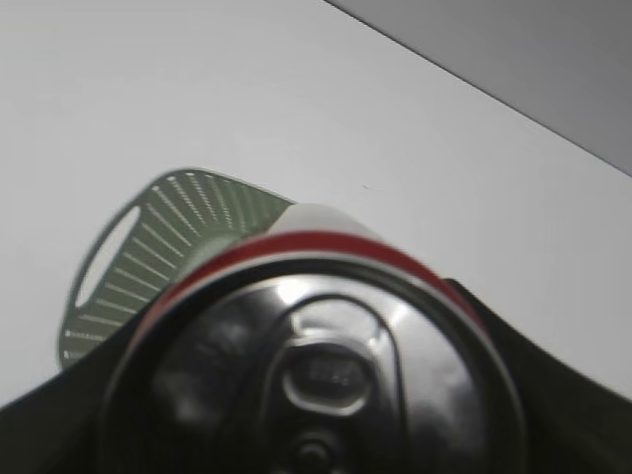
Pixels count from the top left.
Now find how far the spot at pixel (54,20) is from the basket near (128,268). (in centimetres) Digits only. 25.0
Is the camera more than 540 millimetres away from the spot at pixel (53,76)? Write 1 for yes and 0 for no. 0
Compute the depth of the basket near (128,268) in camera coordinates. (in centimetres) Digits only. 38.0
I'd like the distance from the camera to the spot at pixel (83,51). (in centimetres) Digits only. 43.3
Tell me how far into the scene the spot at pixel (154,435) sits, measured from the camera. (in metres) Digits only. 0.075
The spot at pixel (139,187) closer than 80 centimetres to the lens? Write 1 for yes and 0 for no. 1
